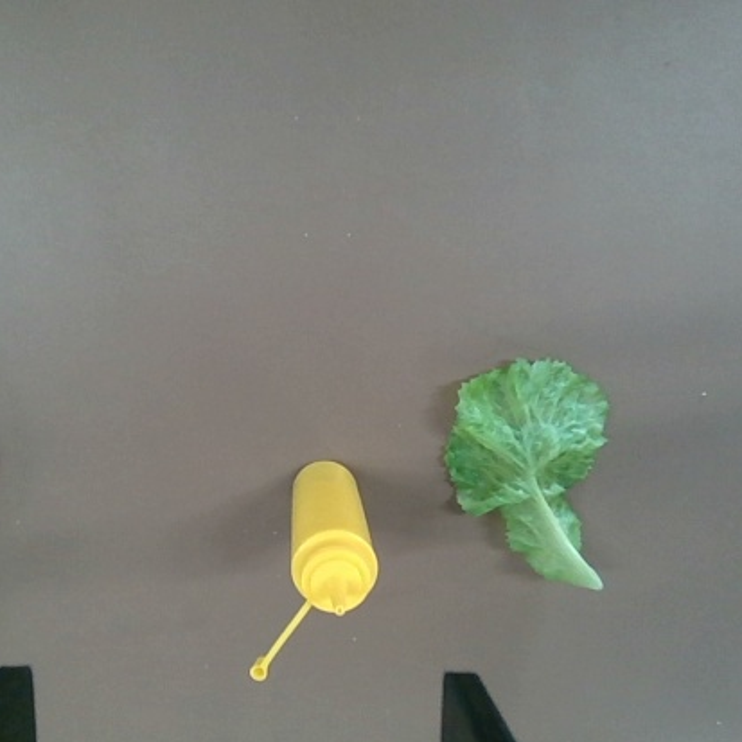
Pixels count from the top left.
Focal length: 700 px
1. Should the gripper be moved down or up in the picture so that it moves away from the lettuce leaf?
down
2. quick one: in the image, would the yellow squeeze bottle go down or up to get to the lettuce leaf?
up
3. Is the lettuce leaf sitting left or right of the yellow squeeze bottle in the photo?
right
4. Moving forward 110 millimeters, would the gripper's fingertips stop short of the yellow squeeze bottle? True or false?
true
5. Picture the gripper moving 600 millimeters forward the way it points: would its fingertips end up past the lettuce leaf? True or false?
true
